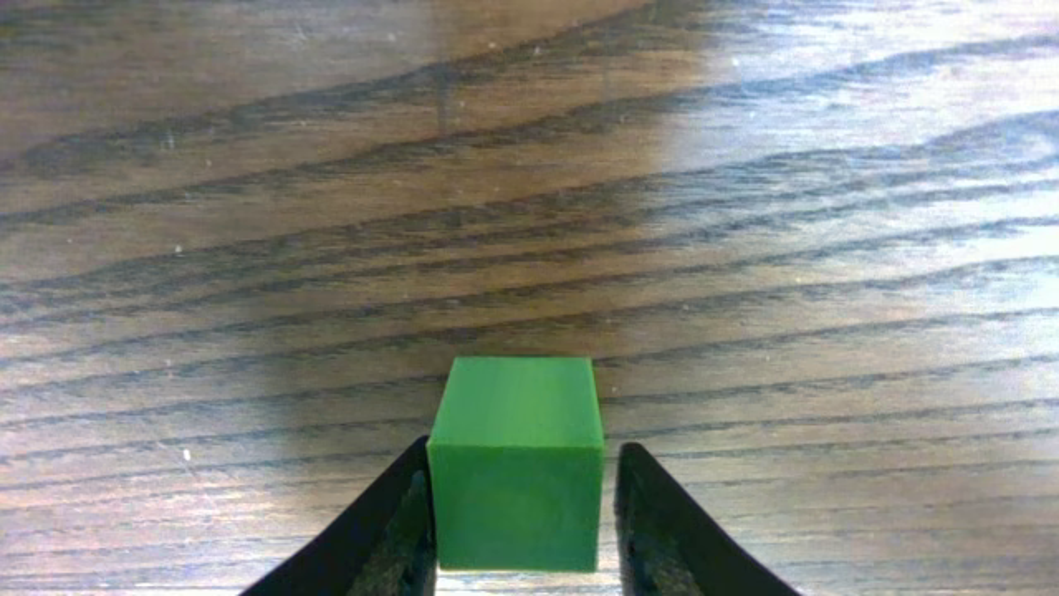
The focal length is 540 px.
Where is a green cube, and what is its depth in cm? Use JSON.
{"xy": [517, 437], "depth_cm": 7.8}
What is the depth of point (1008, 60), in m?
0.082
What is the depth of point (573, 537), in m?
0.074
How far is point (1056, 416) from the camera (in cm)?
10.5
